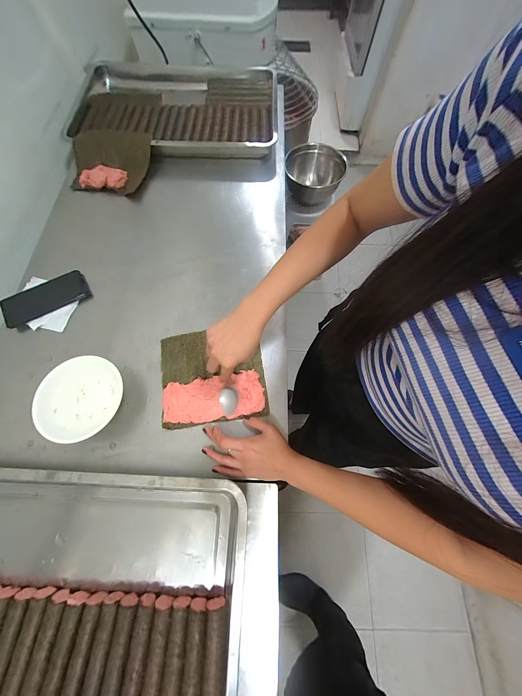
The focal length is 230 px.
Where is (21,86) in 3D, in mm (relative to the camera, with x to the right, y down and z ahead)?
(-566, -617, 537)

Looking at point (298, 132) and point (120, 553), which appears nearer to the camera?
point (120, 553)

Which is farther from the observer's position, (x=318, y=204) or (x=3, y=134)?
(x=318, y=204)

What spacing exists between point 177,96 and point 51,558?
1270 mm

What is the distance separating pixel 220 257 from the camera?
0.552 m

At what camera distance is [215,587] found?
351mm

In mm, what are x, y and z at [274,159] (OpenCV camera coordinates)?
(38, -538, 651)

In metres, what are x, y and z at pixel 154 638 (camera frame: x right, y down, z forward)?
(-0.145, 0.393, 0.308)

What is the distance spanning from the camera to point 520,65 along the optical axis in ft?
0.411

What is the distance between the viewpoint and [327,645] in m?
0.580

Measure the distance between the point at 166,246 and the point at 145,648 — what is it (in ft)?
2.286

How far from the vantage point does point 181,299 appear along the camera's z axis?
505 mm

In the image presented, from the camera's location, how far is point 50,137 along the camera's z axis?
0.600 metres

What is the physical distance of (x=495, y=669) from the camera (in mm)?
902

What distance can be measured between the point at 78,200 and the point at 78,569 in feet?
2.573

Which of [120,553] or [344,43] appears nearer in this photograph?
[120,553]

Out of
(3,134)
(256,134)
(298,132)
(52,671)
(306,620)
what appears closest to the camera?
(52,671)

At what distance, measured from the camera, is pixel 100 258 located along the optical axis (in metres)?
0.530

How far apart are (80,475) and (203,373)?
0.242 meters

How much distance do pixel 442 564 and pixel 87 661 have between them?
1.501ft

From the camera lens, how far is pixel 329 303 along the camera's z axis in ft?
4.448

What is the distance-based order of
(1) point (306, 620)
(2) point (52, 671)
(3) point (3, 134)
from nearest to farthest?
(2) point (52, 671), (3) point (3, 134), (1) point (306, 620)

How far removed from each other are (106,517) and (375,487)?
417 mm
